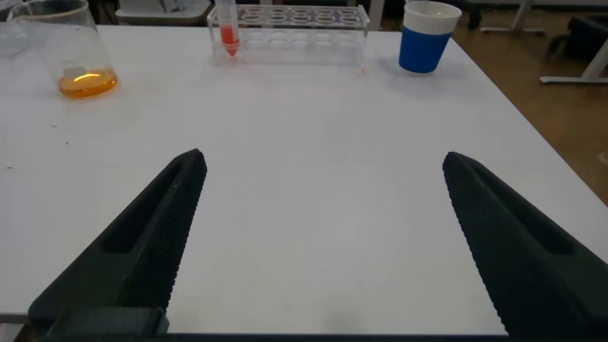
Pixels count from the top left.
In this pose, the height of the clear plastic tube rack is 71mm.
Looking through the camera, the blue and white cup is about 434mm away.
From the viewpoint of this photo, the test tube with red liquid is 464mm away.
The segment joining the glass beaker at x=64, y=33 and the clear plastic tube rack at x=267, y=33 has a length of 269mm.
